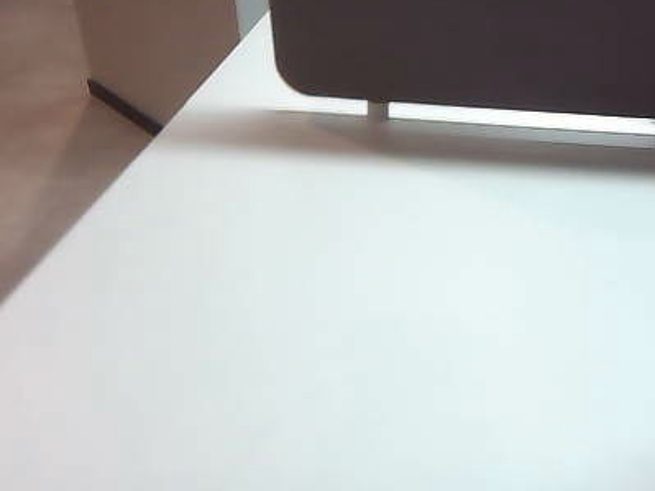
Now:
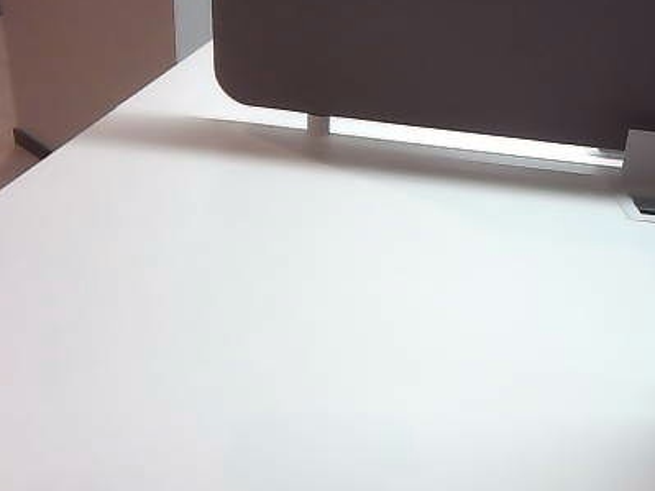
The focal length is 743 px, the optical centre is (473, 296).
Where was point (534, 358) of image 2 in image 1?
[592, 378]
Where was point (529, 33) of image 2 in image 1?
[586, 10]
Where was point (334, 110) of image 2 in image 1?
[389, 97]
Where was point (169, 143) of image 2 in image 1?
[237, 143]
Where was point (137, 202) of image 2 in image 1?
[212, 217]
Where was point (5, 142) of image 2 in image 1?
[80, 92]
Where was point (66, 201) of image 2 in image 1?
[148, 219]
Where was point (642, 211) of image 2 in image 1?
out of view
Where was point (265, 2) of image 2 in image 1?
out of view
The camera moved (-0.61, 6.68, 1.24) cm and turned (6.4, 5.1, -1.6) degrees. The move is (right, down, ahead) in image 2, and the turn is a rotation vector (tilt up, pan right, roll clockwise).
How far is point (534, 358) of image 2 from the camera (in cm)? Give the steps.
Match in image 1: (592, 378)
Lens distortion: small
Without the rotation = (592, 378) rotated by (-6.4, -5.1, 1.6) degrees = (523, 465)
Shift in y = 465 - 358 = 107 px
Pixels from centre = 465 - 296 = 169 px
Depth = (focal length × move down - pixels from centre × move ahead) / shift = (743 × 6.68 - 169 × 1.24) / 107 = (4963.24 - 209.56) / 107 = 4753.68 / 107 = 44.4 cm
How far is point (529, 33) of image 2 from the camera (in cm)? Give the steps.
Match in image 1: (586, 10)
Lens distortion: small
Without the rotation = (586, 10) rotated by (-6.4, -5.1, 1.6) degrees = (523, 106)
Shift in y = 106 - 33 = 73 px
Pixels from centre = 106 - 296 = -190 px
Depth = (focal length × move down - pixels from centre × move ahead) / shift = (743 × 6.68 - (-190) × 1.24) / 73 = (4963.24 - (-235.6)) / 73 = 5198.84 / 73 = 71.2 cm
